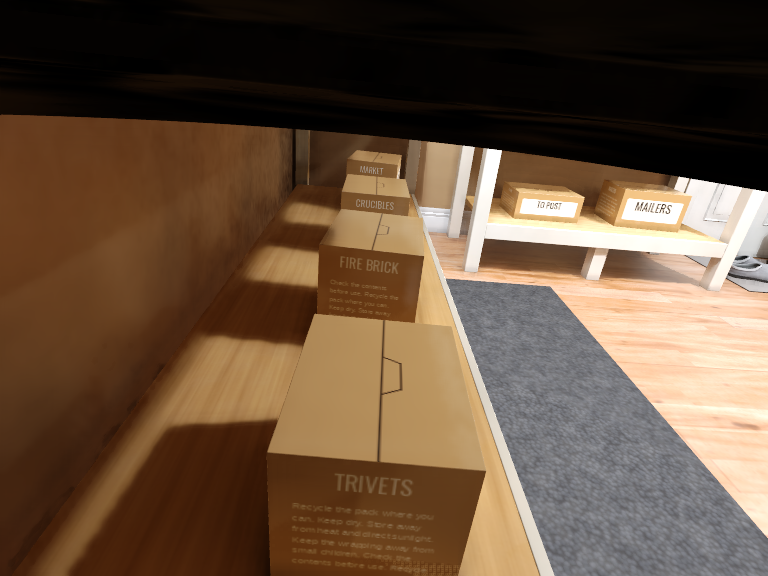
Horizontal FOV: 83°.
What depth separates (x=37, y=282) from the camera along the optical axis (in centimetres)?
51.8

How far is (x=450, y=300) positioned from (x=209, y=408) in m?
0.648

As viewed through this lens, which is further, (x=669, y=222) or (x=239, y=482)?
(x=669, y=222)

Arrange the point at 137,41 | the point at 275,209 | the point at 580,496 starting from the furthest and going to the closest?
the point at 275,209, the point at 580,496, the point at 137,41

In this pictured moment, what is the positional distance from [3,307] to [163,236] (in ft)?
1.273

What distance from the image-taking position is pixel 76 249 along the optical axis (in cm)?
58.5

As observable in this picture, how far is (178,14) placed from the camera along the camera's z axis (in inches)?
2.73

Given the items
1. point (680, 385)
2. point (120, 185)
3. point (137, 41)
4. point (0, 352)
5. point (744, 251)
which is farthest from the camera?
point (744, 251)

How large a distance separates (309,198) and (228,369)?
126.3 cm

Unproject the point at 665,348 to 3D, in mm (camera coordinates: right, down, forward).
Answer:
(951, 204, 1463)

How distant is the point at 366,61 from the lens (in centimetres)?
7.4

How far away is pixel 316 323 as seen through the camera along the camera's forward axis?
0.598m

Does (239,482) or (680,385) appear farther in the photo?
(680,385)

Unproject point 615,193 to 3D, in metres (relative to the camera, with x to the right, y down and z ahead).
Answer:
(1.065, -0.435, 1.992)

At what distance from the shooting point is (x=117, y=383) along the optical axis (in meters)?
0.713

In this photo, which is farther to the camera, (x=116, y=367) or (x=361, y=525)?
(x=116, y=367)

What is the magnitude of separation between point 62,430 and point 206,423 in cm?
18.1

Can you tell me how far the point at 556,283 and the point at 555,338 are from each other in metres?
0.516

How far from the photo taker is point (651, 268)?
2.189m

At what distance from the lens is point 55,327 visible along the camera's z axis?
55.5 centimetres

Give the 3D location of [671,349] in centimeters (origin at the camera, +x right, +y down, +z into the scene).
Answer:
(97.0, 20.7, 146.1)

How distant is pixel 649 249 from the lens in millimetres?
1888

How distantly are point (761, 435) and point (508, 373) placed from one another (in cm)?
63.5
